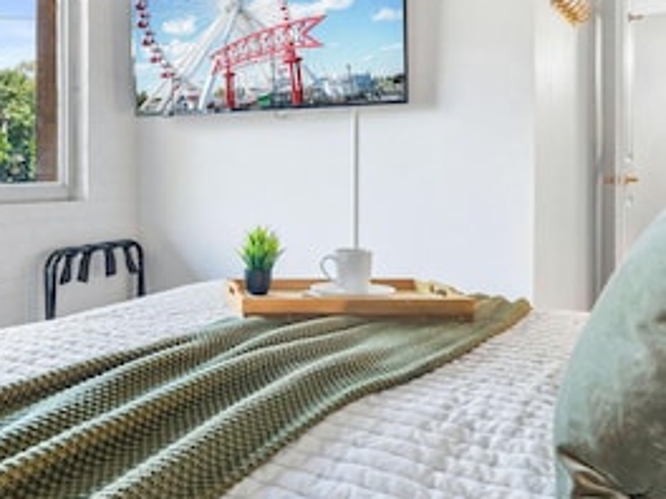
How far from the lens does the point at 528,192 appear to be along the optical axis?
311cm

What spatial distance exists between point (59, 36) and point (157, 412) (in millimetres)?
2856

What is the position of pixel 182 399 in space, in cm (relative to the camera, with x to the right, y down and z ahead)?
(-21, 21, 108)

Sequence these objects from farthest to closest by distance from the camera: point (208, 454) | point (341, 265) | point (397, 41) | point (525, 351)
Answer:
1. point (397, 41)
2. point (341, 265)
3. point (525, 351)
4. point (208, 454)

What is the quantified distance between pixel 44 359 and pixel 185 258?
2436mm

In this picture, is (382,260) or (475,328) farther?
(382,260)

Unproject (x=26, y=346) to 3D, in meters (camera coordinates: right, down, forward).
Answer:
(-0.58, 0.19, 1.40)

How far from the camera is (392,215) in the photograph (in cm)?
332

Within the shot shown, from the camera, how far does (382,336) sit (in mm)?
1641

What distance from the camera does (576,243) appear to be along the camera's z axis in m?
4.03

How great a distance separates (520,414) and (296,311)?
659mm

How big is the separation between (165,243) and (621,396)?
3.12m

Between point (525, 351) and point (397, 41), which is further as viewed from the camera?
point (397, 41)

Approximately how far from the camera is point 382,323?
1787mm

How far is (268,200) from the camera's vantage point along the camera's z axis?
3514 mm

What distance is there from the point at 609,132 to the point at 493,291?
1795mm

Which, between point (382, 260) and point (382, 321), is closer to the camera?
point (382, 321)

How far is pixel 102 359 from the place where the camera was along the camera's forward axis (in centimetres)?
122

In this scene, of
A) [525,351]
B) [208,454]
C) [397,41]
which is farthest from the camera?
[397,41]

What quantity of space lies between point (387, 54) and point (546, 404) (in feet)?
7.01

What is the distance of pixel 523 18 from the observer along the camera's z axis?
3.04 m

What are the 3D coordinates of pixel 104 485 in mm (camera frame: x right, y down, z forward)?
(-256, 263, 851)

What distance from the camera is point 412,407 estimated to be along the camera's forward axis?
1.22 meters
